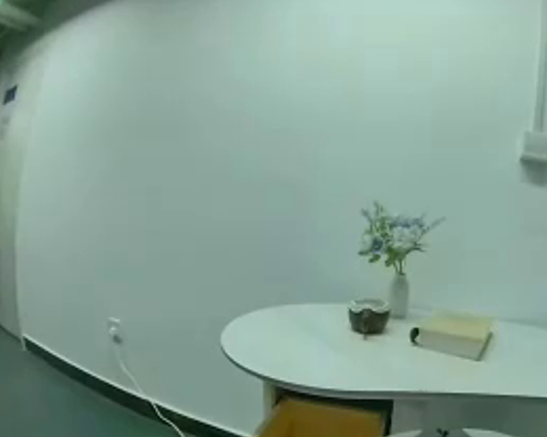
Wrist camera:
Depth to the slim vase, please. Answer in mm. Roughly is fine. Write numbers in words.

Eight hundred twenty-five millimetres

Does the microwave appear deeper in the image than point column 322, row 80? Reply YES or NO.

Not in view

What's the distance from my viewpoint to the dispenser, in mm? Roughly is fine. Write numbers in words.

No dispenser in this image

